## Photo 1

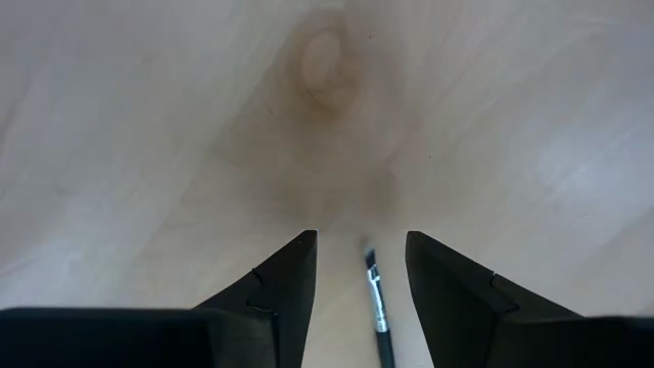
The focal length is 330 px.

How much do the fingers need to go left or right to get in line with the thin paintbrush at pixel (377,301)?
From here, 0.8 cm right.

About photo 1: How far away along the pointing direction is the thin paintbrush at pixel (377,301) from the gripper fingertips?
Approx. 0.9 cm.

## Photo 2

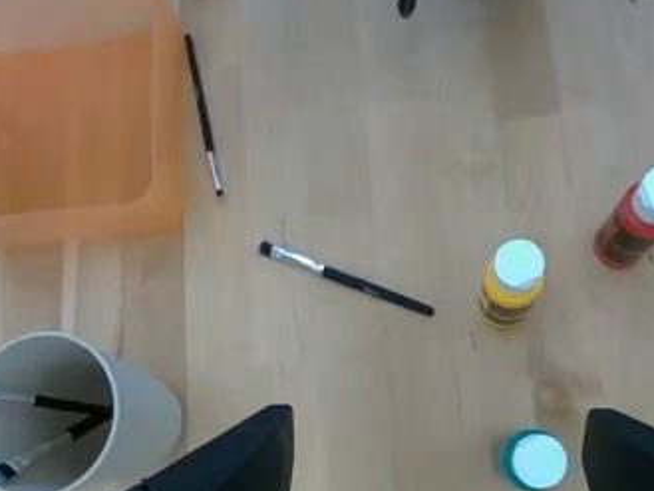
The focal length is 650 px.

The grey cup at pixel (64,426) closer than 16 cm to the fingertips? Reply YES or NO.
NO

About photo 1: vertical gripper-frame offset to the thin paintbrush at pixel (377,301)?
Should be 3.0 cm down.

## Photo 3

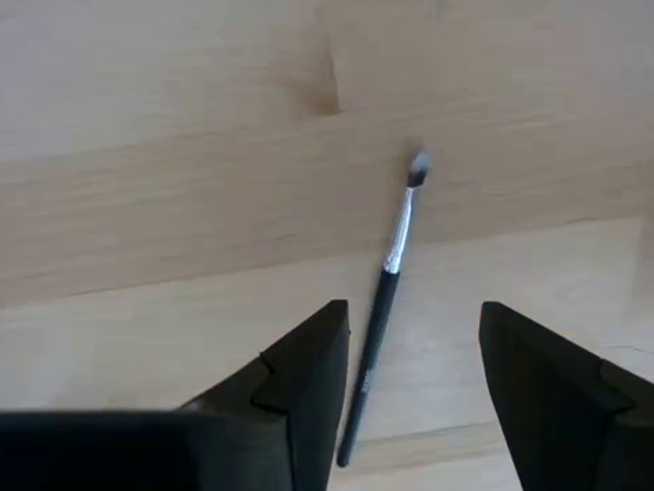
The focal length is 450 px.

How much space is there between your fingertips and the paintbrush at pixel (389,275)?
4.6 cm from the fingertips.

